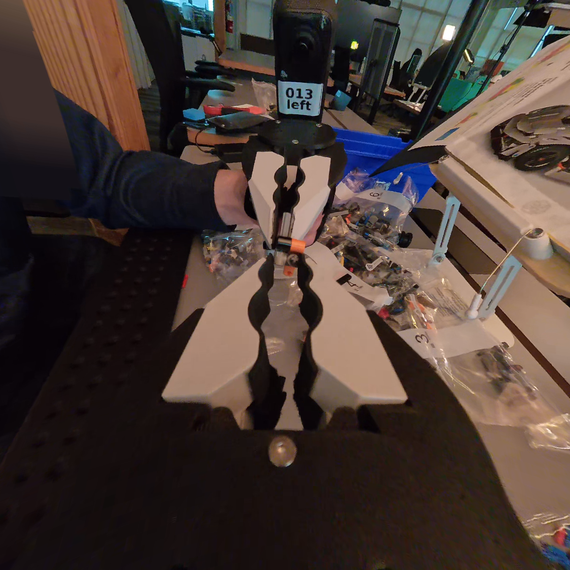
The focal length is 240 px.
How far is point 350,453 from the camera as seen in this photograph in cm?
4.9

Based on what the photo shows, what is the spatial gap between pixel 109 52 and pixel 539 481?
992 millimetres

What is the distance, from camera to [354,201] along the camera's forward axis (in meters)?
0.532

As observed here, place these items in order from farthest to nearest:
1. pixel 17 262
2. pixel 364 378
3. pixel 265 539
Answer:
pixel 17 262 > pixel 364 378 > pixel 265 539

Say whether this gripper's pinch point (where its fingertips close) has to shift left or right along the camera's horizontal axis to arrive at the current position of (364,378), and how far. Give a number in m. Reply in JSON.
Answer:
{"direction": "right", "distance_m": 0.022}

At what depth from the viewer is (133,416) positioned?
59 millimetres

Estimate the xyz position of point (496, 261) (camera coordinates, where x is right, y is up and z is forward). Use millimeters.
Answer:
(453, 50, 513)

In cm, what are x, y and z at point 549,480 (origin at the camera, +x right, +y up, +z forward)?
(26.6, -19.6, 24.0)

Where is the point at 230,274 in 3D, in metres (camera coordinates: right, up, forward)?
(-0.083, 0.016, 0.364)

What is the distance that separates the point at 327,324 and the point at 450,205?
0.405 m

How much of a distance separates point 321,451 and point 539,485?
1.139ft

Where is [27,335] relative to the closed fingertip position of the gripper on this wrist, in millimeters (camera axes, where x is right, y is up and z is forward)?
(-344, -82, 166)

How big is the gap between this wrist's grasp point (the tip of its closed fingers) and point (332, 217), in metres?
0.390

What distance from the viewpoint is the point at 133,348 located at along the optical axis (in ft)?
0.818

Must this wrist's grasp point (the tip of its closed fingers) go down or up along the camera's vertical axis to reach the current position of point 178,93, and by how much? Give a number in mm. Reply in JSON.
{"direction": "up", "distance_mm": 991}

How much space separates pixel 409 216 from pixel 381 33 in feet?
4.712

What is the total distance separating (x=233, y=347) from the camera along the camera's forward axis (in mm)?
77

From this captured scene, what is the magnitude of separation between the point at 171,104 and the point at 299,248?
146.3 cm

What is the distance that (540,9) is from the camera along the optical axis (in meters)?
1.420

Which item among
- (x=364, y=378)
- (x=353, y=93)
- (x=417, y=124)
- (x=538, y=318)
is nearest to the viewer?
(x=364, y=378)

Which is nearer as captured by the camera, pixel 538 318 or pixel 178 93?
pixel 538 318

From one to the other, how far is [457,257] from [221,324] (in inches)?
22.47

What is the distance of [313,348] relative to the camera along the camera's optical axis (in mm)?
77

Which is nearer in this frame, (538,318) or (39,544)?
(39,544)

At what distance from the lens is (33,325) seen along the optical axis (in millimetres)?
331

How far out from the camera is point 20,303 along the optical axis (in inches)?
11.47

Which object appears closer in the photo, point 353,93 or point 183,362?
point 183,362
